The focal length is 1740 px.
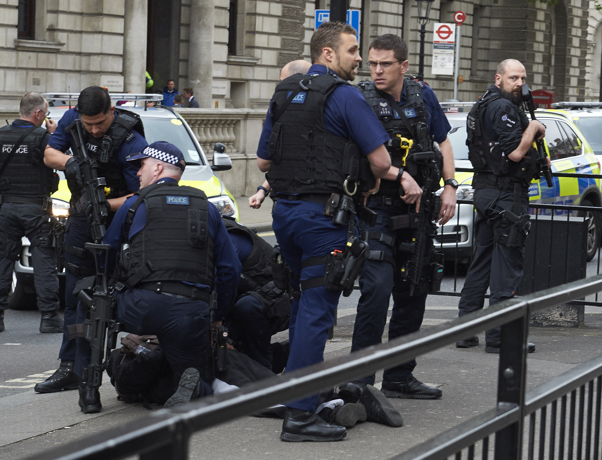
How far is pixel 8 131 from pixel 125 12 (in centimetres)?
2640

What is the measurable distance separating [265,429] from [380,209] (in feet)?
5.49

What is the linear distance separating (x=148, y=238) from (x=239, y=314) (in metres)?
1.68

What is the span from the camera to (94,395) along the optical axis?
8.70m

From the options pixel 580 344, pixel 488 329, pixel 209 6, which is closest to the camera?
pixel 488 329

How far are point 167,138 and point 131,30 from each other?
21575 mm

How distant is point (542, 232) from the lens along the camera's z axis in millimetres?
14086

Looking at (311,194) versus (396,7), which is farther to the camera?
(396,7)

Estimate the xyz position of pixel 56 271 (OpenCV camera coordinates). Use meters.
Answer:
(-2.03, 0.35, 14.43)

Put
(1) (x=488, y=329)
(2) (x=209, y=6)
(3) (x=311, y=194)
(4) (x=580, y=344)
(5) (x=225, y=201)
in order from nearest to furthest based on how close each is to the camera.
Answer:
(1) (x=488, y=329) < (3) (x=311, y=194) < (4) (x=580, y=344) < (5) (x=225, y=201) < (2) (x=209, y=6)

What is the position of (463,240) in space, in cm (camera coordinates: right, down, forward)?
(170, 12, 1823)

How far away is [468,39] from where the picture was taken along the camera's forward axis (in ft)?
226

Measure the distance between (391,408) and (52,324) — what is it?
6511mm

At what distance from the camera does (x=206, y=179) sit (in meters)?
18.3

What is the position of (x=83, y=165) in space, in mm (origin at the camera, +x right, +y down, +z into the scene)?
(-1252, -370, 10008)

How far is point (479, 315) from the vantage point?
3.97 metres

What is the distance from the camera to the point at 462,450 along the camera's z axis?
3.86 metres

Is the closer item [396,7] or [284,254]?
[284,254]

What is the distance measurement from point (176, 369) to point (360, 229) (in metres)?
1.17

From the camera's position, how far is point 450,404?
889cm

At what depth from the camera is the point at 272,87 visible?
5050 cm

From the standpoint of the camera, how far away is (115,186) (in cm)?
1041

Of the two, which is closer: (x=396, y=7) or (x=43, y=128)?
(x=43, y=128)
